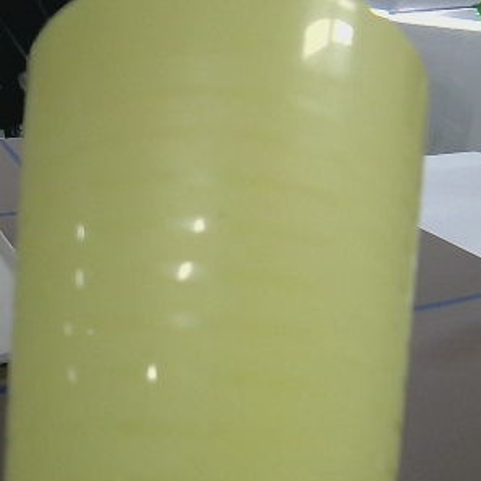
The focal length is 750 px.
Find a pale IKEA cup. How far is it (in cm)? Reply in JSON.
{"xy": [222, 146], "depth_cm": 11.6}
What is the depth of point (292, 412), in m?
0.113
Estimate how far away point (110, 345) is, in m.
0.116
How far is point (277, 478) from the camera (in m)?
0.111
